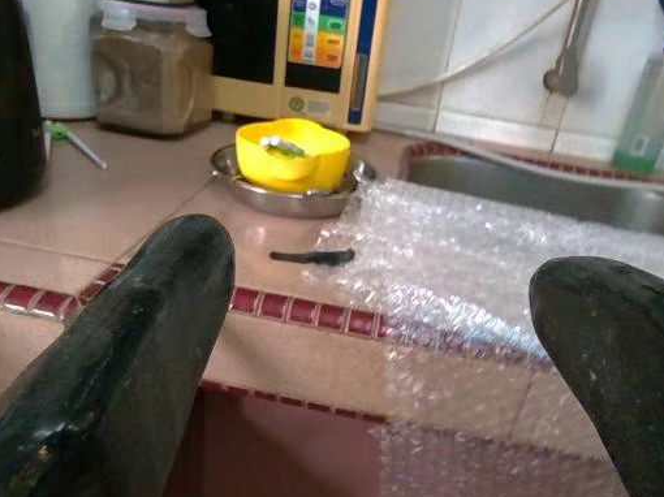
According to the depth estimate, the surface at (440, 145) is 775 mm from the camera.
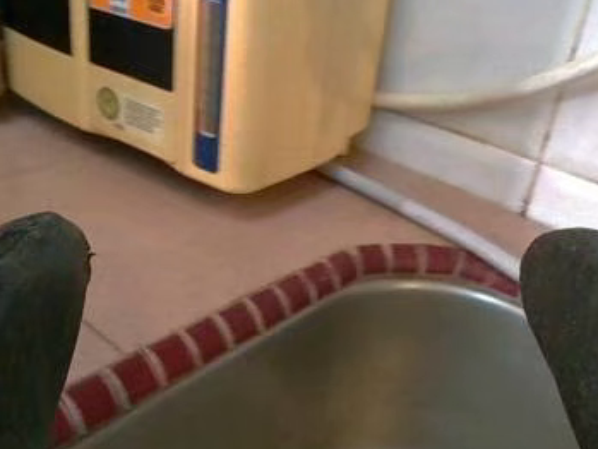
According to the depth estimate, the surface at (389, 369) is 382 mm from the camera.
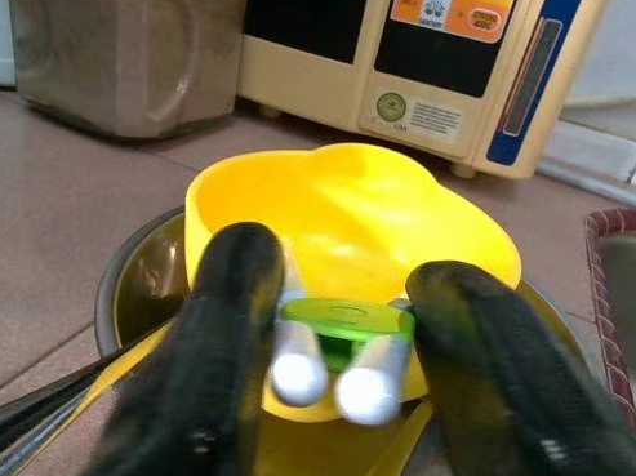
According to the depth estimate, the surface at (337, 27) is 334 mm from the camera.
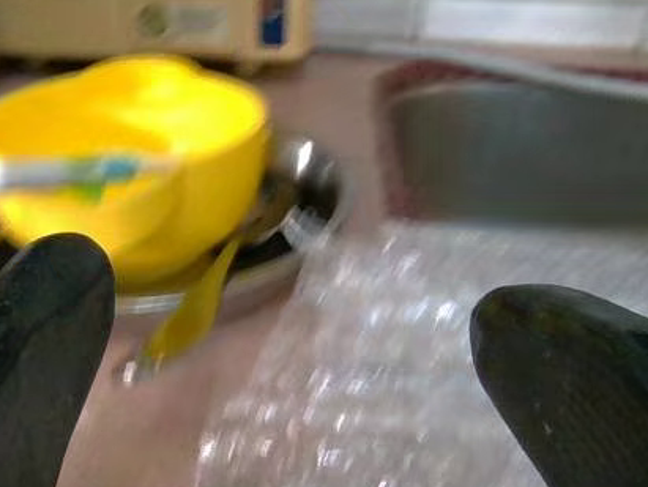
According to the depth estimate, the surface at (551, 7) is 565 mm from the camera.
